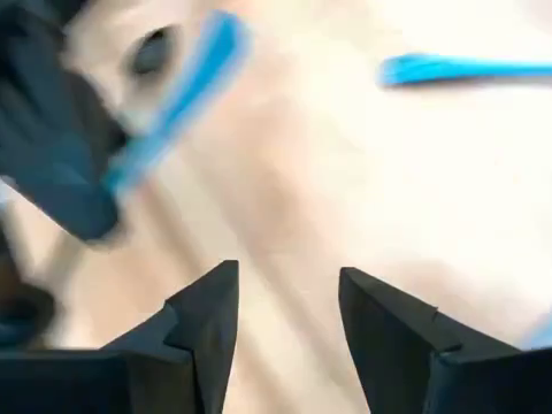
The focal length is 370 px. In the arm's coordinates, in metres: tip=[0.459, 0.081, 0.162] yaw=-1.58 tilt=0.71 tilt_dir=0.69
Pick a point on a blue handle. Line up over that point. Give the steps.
Blue handle: at (414, 68)
Going straight down, the gripper lands at: (391, 272)
Error right in the picture ≈ 0.024 m
Error up in the picture ≈ 0.139 m
Picture right, in the arm's axes = (cos(yaw), sin(yaw)) = (cos(-1.58), sin(-1.58)) = (-0.009, -1.000)
Picture up, in the arm's axes = (-sin(yaw), cos(yaw)) = (1.000, -0.009)
Move = error right × picture right + error up × picture up = 0.024 × (-0.009, -1.000) + 0.139 × (1.000, -0.009) = (0.139, -0.025) m
New position = tip + move = (0.459, 0.081) + (0.139, -0.025) = (0.598, 0.056) m
Length of the move = √(0.139² + (-0.025)²) = 0.141 m
Lined up before moving (within 0.02 m)? 0.141 ≥ 0.02, so no
